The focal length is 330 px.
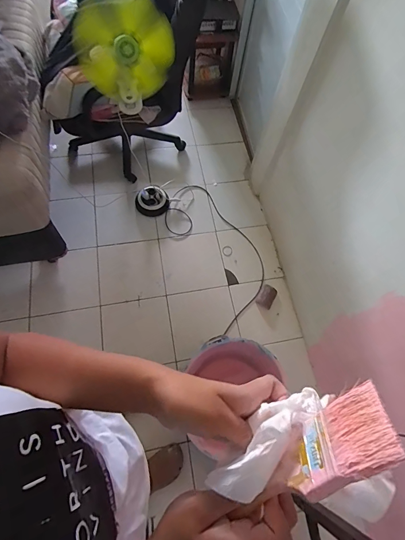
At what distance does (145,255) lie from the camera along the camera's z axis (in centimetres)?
166.2

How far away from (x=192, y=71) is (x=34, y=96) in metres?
1.154

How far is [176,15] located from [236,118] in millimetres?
1128

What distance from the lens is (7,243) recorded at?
141.4 cm

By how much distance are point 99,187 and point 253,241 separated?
0.904 m

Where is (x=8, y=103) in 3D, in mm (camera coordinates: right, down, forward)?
(-601, -517, 973)

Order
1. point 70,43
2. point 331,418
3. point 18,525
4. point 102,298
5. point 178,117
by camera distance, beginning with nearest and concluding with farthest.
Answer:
point 18,525 < point 331,418 < point 70,43 < point 102,298 < point 178,117

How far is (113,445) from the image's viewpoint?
428 mm

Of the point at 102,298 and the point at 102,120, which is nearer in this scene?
the point at 102,120

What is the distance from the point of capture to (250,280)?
5.360 ft

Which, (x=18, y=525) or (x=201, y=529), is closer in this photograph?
(x=18, y=525)

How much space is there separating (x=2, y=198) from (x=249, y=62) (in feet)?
5.313

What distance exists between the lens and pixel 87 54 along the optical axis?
120.3 cm

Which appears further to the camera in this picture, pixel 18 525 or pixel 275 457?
pixel 275 457

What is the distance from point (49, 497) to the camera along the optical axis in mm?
269

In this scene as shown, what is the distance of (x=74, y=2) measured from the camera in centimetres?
129.6

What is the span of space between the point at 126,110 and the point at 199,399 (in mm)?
1244

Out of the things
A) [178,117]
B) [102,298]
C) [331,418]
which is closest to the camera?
[331,418]

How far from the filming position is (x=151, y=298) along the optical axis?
1.574 meters

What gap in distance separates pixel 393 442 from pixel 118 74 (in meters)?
1.339

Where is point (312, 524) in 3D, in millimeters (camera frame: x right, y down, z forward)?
(346, 796, 1088)

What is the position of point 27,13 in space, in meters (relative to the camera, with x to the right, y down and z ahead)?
(-0.764, -1.120, 1.339)

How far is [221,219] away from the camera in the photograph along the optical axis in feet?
5.789
